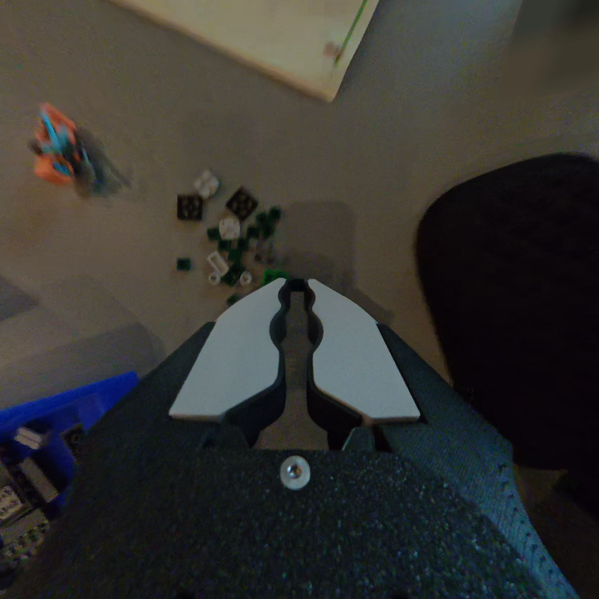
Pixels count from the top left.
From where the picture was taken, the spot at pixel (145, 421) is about 2.4 inches away.
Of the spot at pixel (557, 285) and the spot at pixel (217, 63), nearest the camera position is the spot at pixel (557, 285).
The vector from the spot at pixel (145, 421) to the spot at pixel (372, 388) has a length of 2.3 inches.
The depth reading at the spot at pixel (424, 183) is 6.6 inches.
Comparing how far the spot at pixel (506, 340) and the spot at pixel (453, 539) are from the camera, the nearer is the spot at pixel (453, 539).
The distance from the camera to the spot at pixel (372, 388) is 2.8 inches.
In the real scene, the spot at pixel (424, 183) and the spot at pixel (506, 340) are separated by 4.4 inches, point to point.
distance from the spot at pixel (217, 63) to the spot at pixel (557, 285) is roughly 10.1 inches
